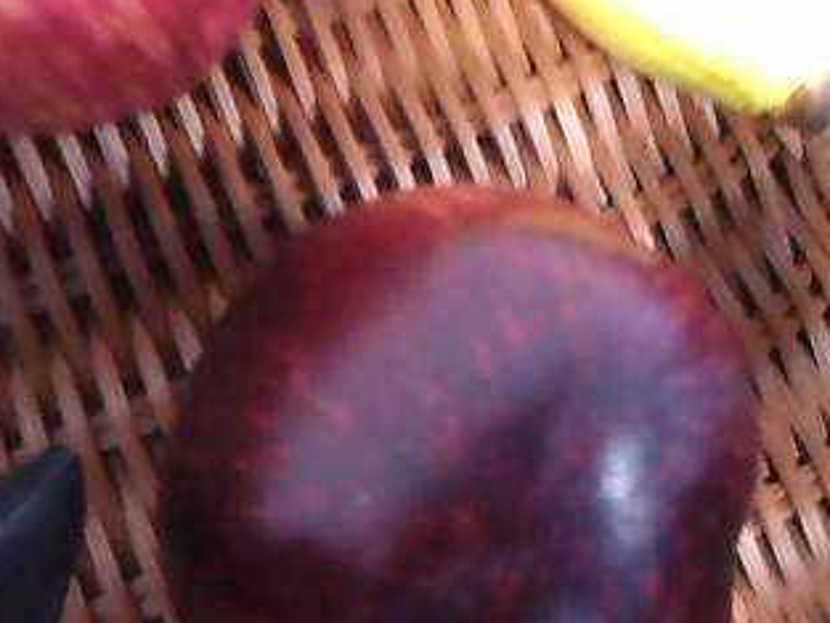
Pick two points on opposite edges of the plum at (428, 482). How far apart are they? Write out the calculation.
Physical size ≈ 5.7 cm
Edges: (171, 431), (735, 543)
Size in the image = √((735 - 171)² + (543 - 431)²) = 575 px
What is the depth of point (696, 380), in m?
0.12
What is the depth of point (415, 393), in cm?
11.0
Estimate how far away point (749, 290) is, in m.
0.17
